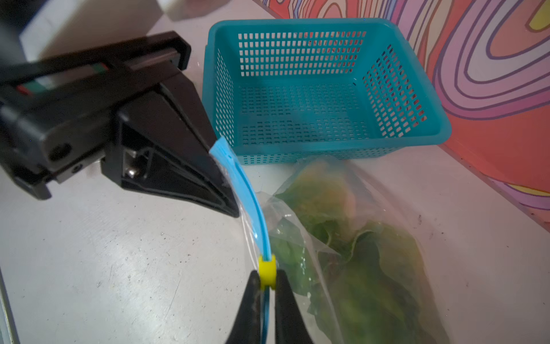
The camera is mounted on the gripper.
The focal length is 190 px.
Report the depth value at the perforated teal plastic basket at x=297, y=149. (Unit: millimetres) 268 mm from the camera.
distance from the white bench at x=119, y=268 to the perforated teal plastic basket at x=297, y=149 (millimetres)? Somewhere around 309 mm.
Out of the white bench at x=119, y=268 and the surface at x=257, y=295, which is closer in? Should be the surface at x=257, y=295.
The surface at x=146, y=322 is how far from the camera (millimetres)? Roughly 264 mm.
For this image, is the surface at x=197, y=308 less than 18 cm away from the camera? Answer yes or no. no
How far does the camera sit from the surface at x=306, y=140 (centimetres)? It's about 38.5 cm away.
